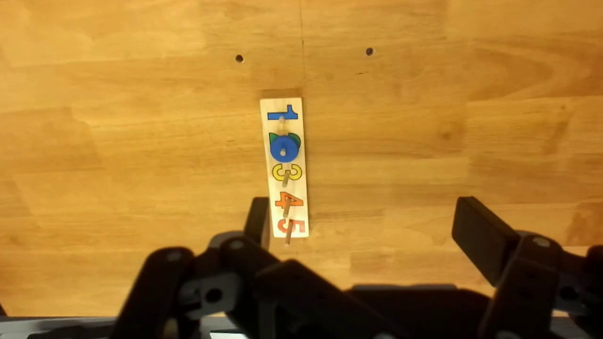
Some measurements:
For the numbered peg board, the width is 5.6 centimeters.
